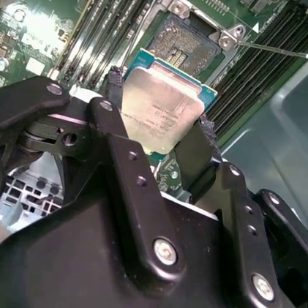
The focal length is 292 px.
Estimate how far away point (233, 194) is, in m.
0.098
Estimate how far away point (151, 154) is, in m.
0.164
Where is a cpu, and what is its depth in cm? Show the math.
Location: (165, 103)
Opposite edges: (123, 85), (191, 126)
Apparent span = sqrt((191 - 123)^2 + (126 - 85)^2) = 79 px
Actual span: about 4.2 cm
Depth = focal length * actual span / apparent span = 292 * 4.2 / 79 = 15.5 cm
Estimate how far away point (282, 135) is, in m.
0.224
